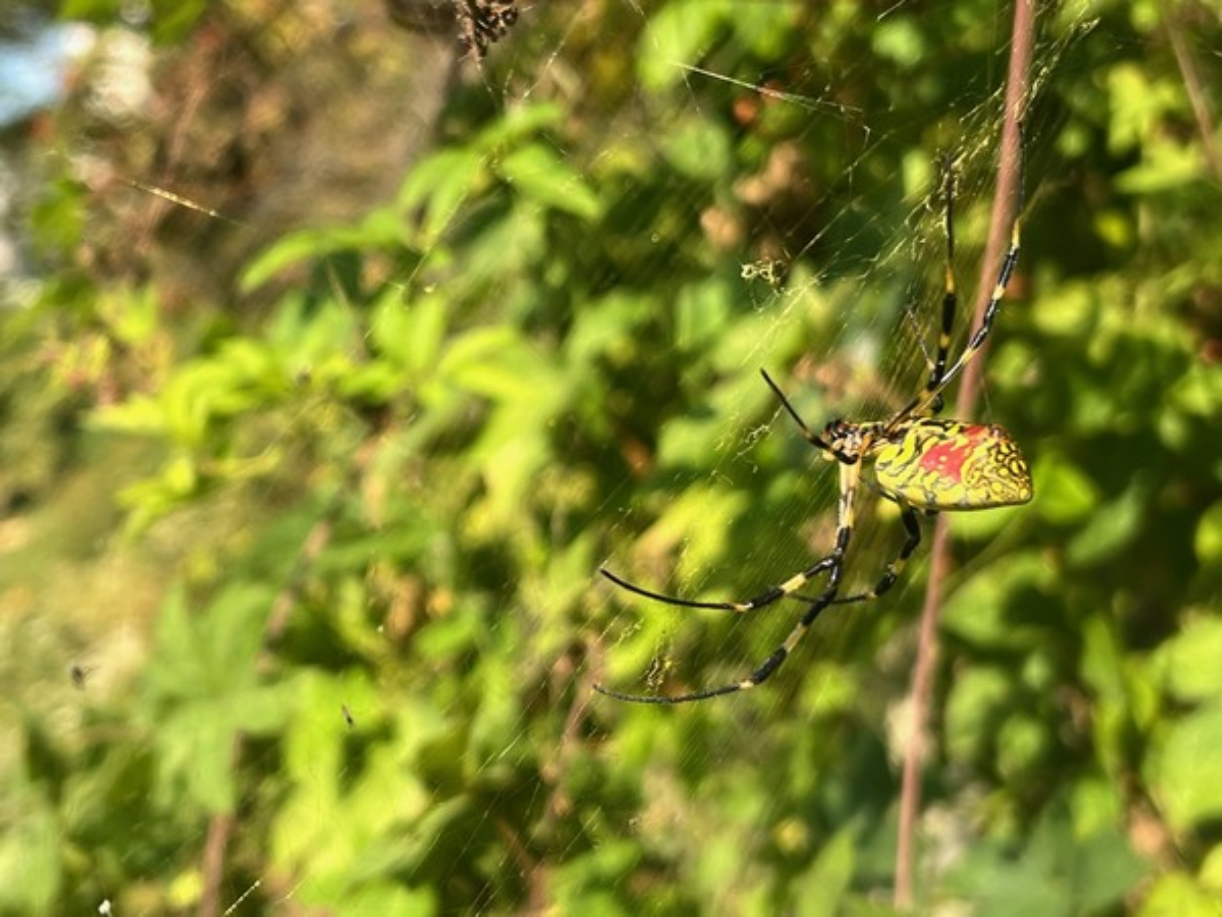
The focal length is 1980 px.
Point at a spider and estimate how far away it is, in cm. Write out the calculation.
Position in the image: (897, 467)
Edges: (701, 699), (1019, 198)
Size in pixels = √((1019 − 701)² + (699 − 198)²) = 593 px
Real size ≈ 7.6 cm
Depth = focal length × real size / size in pixels = 1980 × 7.6 / 593 = 25.4 cm
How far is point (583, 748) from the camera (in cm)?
26.5
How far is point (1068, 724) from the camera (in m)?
0.349
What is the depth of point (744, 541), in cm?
26.4
